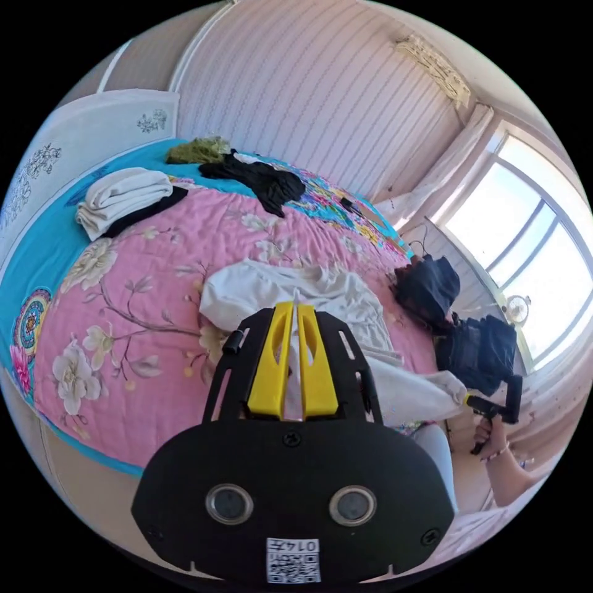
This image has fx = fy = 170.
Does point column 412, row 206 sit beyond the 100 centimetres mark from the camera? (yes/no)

yes

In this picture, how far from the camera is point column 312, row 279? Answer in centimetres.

52.5

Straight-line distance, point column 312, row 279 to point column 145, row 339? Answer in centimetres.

44.9

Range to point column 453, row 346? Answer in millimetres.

554

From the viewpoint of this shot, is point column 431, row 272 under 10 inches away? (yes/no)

no

